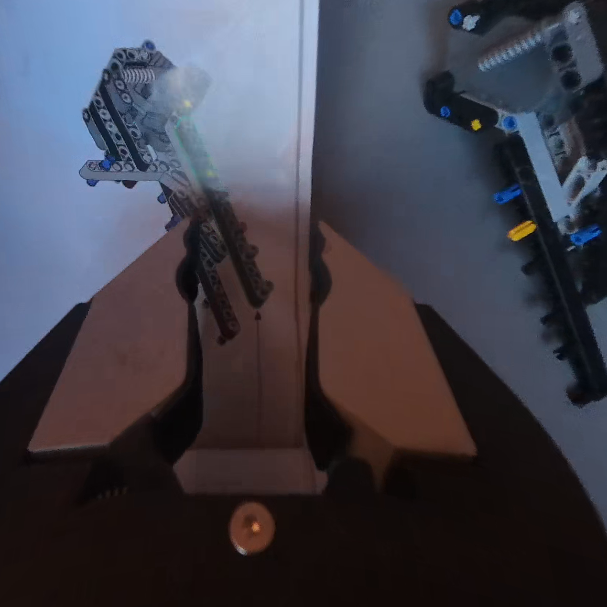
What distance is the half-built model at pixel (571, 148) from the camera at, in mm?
About 158 millimetres.
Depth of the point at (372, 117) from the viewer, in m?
About 0.165 metres.
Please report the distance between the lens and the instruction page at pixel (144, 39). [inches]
About 4.9 inches.
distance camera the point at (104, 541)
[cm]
About 5.0 centimetres.
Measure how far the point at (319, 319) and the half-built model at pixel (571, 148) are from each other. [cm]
About 13.6 centimetres.
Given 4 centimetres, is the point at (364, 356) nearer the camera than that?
Nope.
